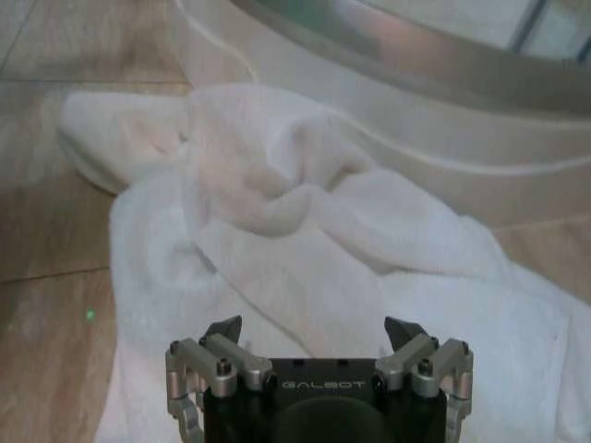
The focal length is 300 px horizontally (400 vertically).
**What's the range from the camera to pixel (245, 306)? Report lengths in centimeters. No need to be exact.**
33

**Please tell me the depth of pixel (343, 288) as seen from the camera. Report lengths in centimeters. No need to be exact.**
36

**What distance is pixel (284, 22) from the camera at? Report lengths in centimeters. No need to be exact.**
41

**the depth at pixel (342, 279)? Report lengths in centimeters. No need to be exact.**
37

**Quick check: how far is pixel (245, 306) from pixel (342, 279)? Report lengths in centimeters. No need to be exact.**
12

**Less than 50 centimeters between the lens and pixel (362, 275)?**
Yes

